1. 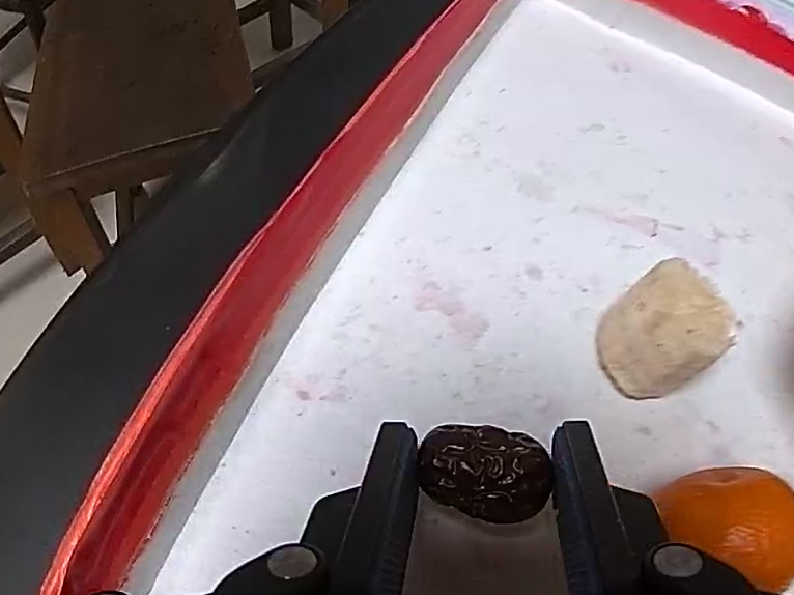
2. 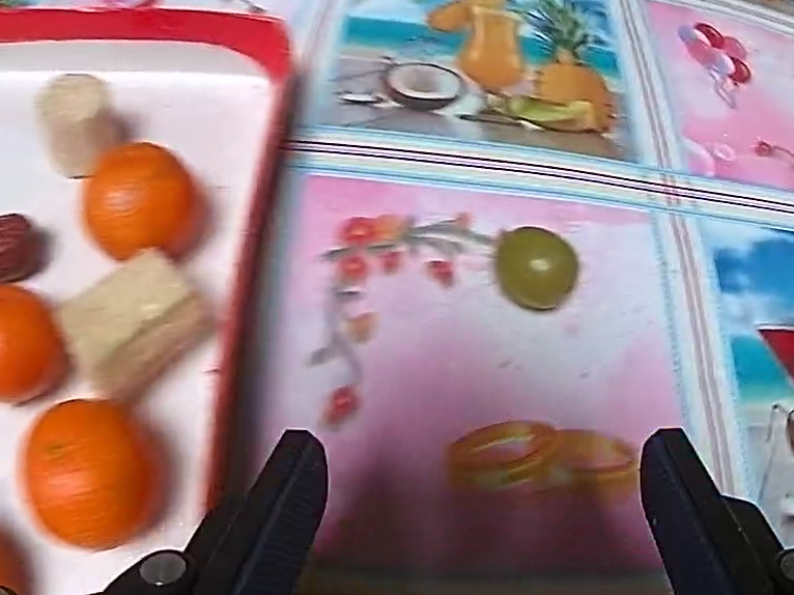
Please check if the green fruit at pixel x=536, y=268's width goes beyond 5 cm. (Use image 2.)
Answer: No
